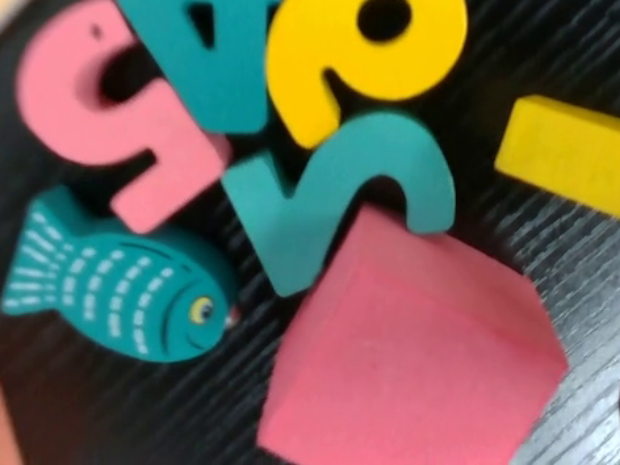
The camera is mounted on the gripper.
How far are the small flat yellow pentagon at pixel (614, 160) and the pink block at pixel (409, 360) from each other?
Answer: 1.7 inches.
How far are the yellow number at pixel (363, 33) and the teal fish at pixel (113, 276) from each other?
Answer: 2.4 inches.
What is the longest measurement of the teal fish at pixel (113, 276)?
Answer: 1.5 inches.
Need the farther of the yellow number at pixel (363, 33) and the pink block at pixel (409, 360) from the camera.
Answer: The yellow number.
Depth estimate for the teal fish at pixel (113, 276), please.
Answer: 5.5 inches.
